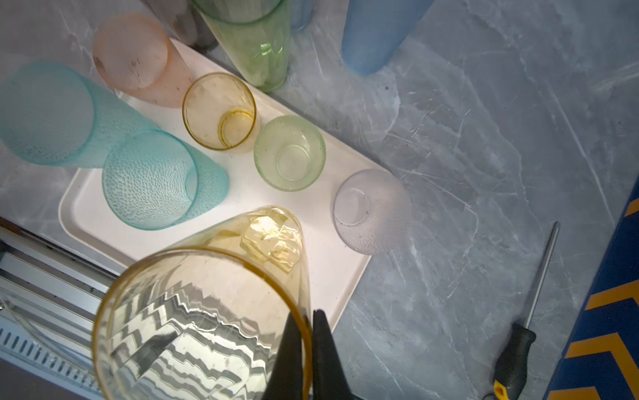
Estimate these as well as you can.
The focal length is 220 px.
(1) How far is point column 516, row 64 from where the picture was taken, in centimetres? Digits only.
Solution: 32.8
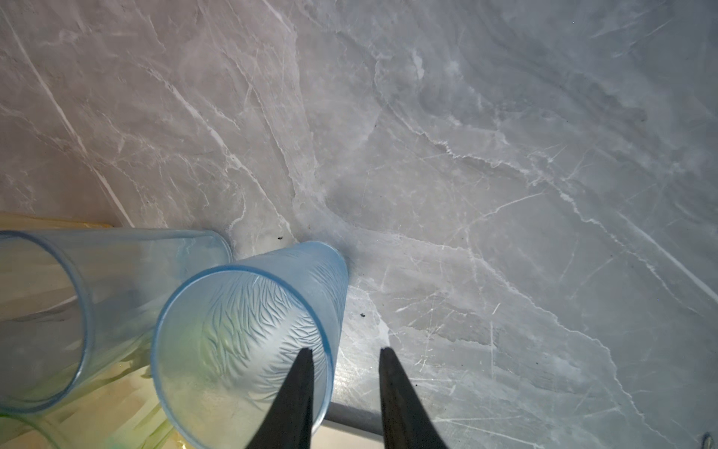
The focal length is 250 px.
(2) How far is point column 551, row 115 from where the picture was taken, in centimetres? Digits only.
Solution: 22.0
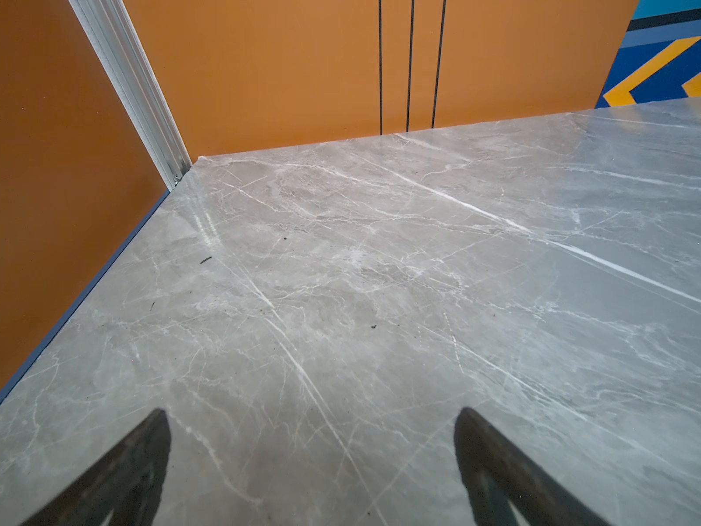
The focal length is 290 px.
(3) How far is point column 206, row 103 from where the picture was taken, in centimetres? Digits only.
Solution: 41.8
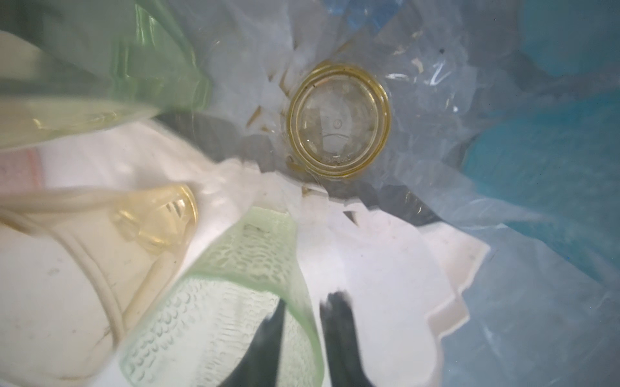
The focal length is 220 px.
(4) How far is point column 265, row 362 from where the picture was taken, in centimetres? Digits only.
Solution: 6.7
